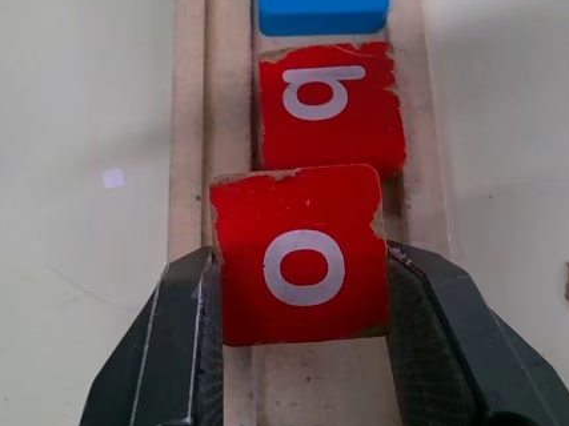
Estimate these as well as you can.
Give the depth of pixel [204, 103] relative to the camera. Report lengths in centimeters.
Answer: approximately 12.7 cm
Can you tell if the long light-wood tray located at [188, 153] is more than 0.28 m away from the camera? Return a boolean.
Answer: false
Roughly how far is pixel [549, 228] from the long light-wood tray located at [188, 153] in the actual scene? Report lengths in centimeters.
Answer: approximately 8.4 cm
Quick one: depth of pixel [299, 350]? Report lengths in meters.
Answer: approximately 0.111 m
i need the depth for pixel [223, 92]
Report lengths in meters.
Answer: approximately 0.127 m
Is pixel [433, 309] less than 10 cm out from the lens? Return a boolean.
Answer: true
